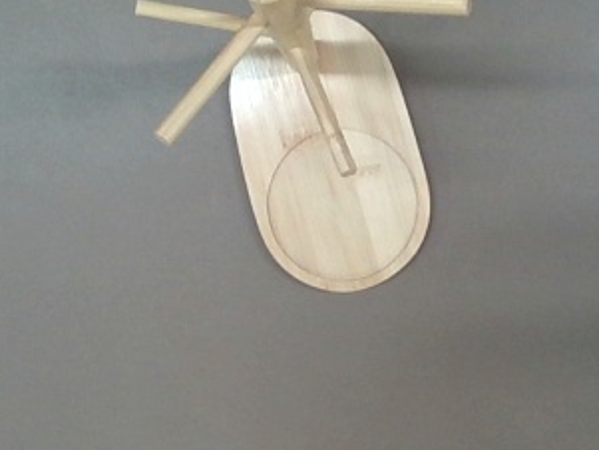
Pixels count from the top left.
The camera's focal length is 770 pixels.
Operator: Let me know the depth of pixel (221, 265).
Options: 624 millimetres | 351 millimetres | 197 millimetres
Robot: 624 millimetres
Operator: the depth at pixel (269, 263)?
Options: 376 millimetres | 621 millimetres
Robot: 621 millimetres
Operator: Give me the depth of pixel (20, 198).
Options: 302 millimetres | 626 millimetres | 1297 millimetres | 2688 millimetres
Robot: 626 millimetres
Operator: Between pixel (383, 337) and pixel (556, 337), how far is it?
Options: 80 millimetres | 141 millimetres | 46 millimetres
Robot: 141 millimetres
Operator: i need the depth for pixel (556, 337)
Options: 310 millimetres | 157 millimetres | 615 millimetres | 79 millimetres
Robot: 615 millimetres
Operator: Pixel (327, 188) — depth?
Options: 1051 millimetres | 604 millimetres | 347 millimetres
Robot: 604 millimetres
Operator: camera to pixel (383, 337) distance pls
Options: 283 millimetres | 622 millimetres | 1367 millimetres
Robot: 622 millimetres
Operator: Using depth, how far is pixel (327, 188) from pixel (221, 265)?
Options: 32 millimetres | 106 millimetres | 17 millimetres | 58 millimetres
Robot: 106 millimetres
